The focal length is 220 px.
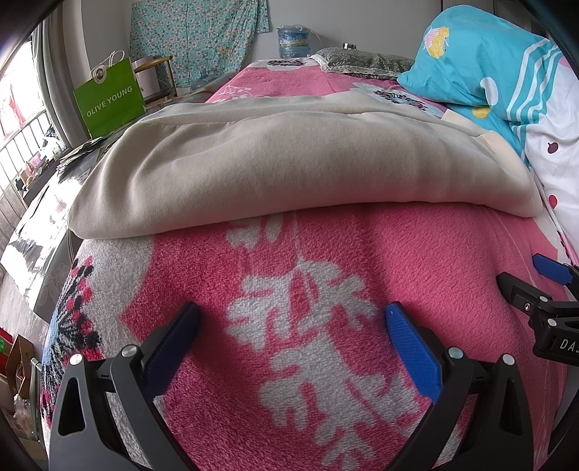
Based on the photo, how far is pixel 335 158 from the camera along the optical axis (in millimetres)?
109

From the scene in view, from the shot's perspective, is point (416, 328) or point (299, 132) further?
point (299, 132)

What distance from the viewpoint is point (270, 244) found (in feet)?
0.402

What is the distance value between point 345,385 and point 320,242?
7.4 centimetres

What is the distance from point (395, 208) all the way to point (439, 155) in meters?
0.048

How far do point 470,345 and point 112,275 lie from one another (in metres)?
0.214

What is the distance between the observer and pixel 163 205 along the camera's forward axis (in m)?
0.105

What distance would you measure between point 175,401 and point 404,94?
67.9 centimetres

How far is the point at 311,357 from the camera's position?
0.089 m

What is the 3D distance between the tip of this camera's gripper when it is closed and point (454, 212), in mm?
135

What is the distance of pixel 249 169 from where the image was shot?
0.352 feet

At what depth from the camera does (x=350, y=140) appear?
0.109 metres

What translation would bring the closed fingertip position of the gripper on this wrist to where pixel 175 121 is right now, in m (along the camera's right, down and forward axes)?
(-0.087, -0.124, 0.003)

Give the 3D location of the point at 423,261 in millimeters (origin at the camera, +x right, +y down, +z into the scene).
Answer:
(76, 11, 115)

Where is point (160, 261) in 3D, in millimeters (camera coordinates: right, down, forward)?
(-76, 11, 114)

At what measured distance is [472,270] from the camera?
110mm

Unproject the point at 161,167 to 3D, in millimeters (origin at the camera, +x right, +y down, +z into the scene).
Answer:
(-78, -44, 113)

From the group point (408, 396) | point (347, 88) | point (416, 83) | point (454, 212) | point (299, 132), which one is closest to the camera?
point (408, 396)

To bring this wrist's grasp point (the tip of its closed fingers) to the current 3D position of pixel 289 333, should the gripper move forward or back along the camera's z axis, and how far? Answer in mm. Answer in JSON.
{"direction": "back", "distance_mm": 35}

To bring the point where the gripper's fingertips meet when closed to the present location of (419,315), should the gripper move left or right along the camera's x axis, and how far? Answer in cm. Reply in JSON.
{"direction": "right", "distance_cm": 6.6}

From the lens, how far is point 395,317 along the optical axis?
91 millimetres

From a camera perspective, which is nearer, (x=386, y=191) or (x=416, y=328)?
(x=416, y=328)

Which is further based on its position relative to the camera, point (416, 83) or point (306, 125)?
point (416, 83)

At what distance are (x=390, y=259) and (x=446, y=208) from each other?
0.236 ft

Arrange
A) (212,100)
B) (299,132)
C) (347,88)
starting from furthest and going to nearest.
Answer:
(347,88) → (212,100) → (299,132)

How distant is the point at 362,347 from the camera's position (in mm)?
92

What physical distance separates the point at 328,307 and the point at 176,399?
0.279 ft
